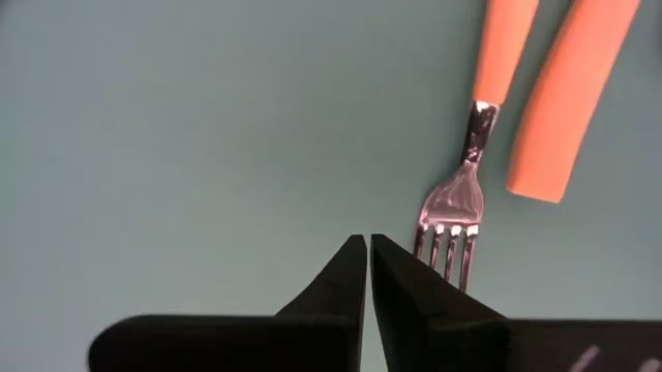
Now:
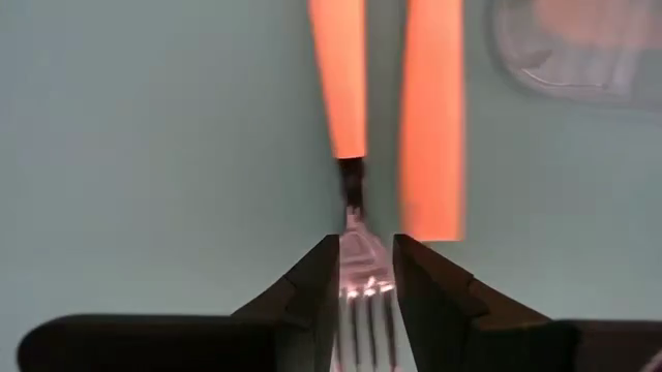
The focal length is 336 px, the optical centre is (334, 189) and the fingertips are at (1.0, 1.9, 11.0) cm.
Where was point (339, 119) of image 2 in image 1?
[489, 68]
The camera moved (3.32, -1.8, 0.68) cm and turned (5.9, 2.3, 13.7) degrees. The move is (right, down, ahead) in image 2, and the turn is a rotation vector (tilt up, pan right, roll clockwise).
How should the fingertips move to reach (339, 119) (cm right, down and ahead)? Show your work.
Match in image 1: (489, 68)
Lens distortion: small
Corrected for the turn = (489, 68) rotated by (-5.9, -2.3, -13.7) degrees = (441, 77)
Disparity in x = 441 − 339 = 102 px
Pixels from centre = 441 − 334 = 107 px
Depth = (focal length × move right − pixels from centre × move ahead) / disparity = (336 × 3.32 − 107 × 0.68) / 102 = (1115.52 − 72.76) / 102 = 1042.76 / 102 = 10.2 cm
Right of the camera = (x − centre x) × depth / focal length = (339 − 334) × 10.2 / 336 = 0.2 cm
Down from the camera = (y − centre y) × depth / focal length = (119 − 189) × 10.2 / 336 = -2.1 cm
Offset = (right, down, depth) − fingertips = (0.2, -2.1, 10.2) − (1.0, 1.9, 11.0) = (-0.8, -4.0, -0.8) cm
Is that point where the fingertips would close? no
